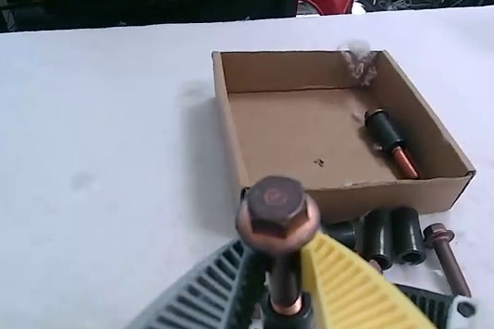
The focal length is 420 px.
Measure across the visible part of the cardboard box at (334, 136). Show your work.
True size ≈ 17.1 cm
Edge pixels: (225, 137), (449, 135)
Apparent size = √((449 - 225)² + (137 - 135)²) = 224 px
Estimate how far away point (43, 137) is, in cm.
31.3
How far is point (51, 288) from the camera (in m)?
0.231
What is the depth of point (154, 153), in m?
0.316
